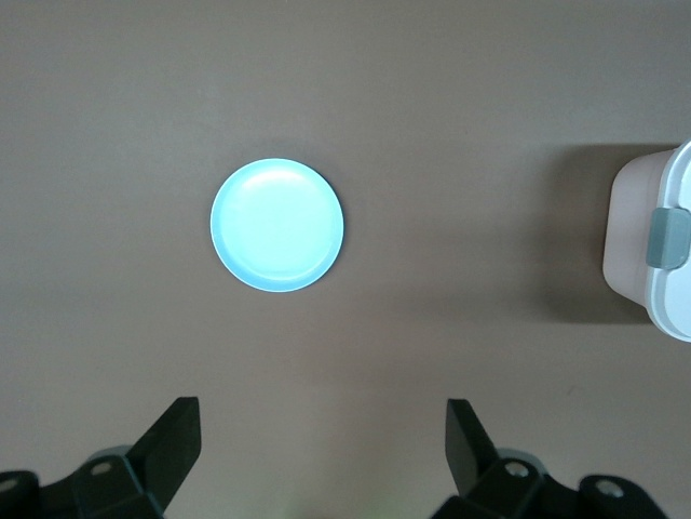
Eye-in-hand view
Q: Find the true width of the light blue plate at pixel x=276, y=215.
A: 18.5 centimeters
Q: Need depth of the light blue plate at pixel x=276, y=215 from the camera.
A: 59.3 centimeters
